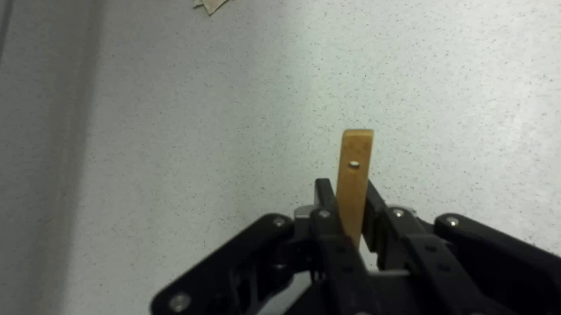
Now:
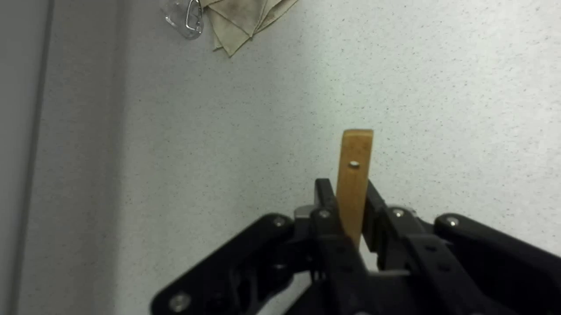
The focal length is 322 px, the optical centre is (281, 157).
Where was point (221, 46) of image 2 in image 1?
[202, 3]
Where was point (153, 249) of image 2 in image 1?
[112, 210]
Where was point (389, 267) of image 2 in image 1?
on the gripper
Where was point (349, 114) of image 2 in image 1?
[327, 80]
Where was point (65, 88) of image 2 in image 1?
[33, 34]
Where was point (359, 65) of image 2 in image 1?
[341, 30]
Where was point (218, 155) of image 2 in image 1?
[188, 116]
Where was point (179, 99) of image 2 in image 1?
[154, 56]
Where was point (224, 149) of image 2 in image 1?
[195, 110]
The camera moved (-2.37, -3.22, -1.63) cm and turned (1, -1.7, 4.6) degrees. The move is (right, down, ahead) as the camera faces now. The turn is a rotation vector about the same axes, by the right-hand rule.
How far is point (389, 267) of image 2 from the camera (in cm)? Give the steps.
In image 1: it moves with the camera, so can't triangulate
Depth by eye: about 11.9 cm
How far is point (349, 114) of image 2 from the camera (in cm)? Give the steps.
In image 1: (327, 80)
Lens distortion: small
With the camera's turn undone = (327, 80) rotated by (-1, 1.7, -4.6) degrees = (330, 82)
Shift in y = 82 - 114 = -32 px
Pixels from centre = 82 - 157 = -75 px
Depth = (focal length * move down - pixels from centre * move ahead) / shift = (322 * (-3.22) - (-75) * (-1.63)) / (-32) = (-1036.84 - 122.25) / (-32) = -1159.09 / (-32) = 36.2 cm
